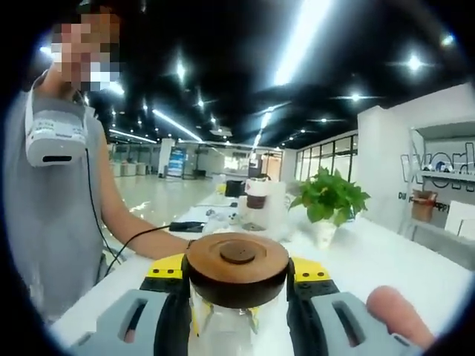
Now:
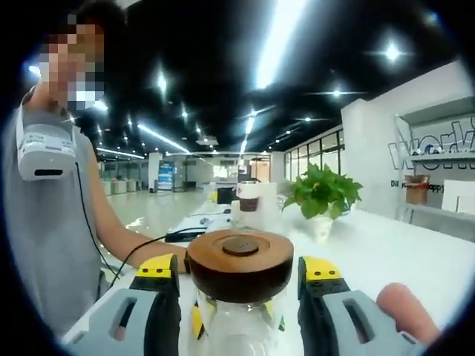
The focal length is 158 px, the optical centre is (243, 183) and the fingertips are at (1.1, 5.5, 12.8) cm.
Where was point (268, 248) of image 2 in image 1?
[264, 257]
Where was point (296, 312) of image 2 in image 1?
[285, 313]
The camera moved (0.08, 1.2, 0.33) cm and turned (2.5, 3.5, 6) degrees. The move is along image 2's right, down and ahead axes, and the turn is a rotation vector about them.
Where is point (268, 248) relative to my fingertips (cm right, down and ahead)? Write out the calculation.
Same point in image 1: (264, 257)
Lens distortion: too large to triangulate
Depth ≈ 10.6 cm
Right of the camera ≈ 1.8 cm
Down from the camera ≈ 4.8 cm
Offset = (right, down, depth) − fingertips = (1.8, 4.8, 10.6) − (1.1, 5.5, 12.8) = (0.7, -0.7, -2.2) cm
Between the fingers? yes
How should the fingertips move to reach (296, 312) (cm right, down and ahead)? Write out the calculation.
Same point in image 1: (285, 313)
Lens distortion: too large to triangulate
Depth ≈ 19.4 cm
Right of the camera ≈ 9.2 cm
Down from the camera ≈ 22.8 cm
Offset = (right, down, depth) − fingertips = (9.2, 22.8, 19.4) − (1.1, 5.5, 12.8) = (8.1, 17.3, 6.6) cm
Between the fingers? no
